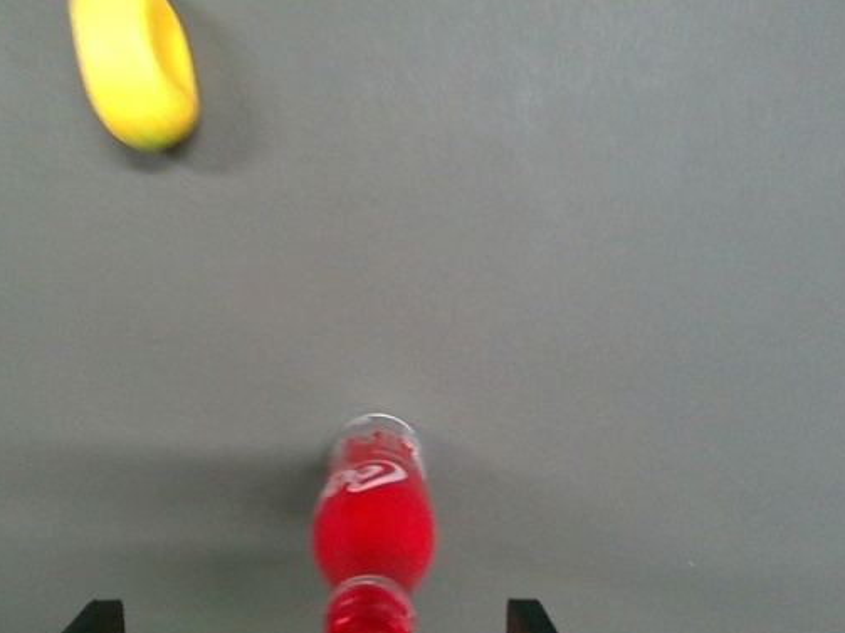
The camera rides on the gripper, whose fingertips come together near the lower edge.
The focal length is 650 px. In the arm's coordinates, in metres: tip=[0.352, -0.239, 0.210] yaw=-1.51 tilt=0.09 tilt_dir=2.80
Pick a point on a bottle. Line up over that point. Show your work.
Bottle: pixel (373, 549)
Where the gripper would land: (346, 403)
Error right in the picture ~ 0.016 m
Error up in the picture ~ -0.024 m
Picture right, in the arm's axes = (cos(yaw), sin(yaw)) = (cos(-1.51), sin(-1.51)) = (0.061, -0.998)
Picture up, in the arm's axes = (-sin(yaw), cos(yaw)) = (0.998, 0.061)
Move = error right * picture right + error up * picture up = 0.016 * (0.061, -0.998) + (-0.024) * (0.998, 0.061) = (-0.023, -0.017) m
Target = tip + move = (0.352, -0.239) + (-0.023, -0.017) = (0.329, -0.256) m
Length of the move = sqrt((-0.023)**2 + (-0.017)**2) = 0.029 m
Lined up to begin with (within 0.02 m)? 0.029 >= 0.02, so no
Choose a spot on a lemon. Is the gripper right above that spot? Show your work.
Lemon: pixel (135, 66)
Where the gripper would land: (346, 403)
Error right in the picture ~ -0.086 m
Error up in the picture ~ 0.168 m
Picture right, in the arm's axes = (cos(yaw), sin(yaw)) = (cos(-1.51), sin(-1.51)) = (0.061, -0.998)
Picture up, in the arm's axes = (-sin(yaw), cos(yaw)) = (0.998, 0.061)
Move = error right * picture right + error up * picture up = -0.086 * (0.061, -0.998) + 0.168 * (0.998, 0.061) = (0.162, 0.096) m
Target = tip + move = (0.352, -0.239) + (0.162, 0.096) = (0.514, -0.143) m
Length of the move = sqrt(0.162**2 + 0.096**2) = 0.188 m
Lined up (within 0.02 m)? 0.188 >= 0.02, so no
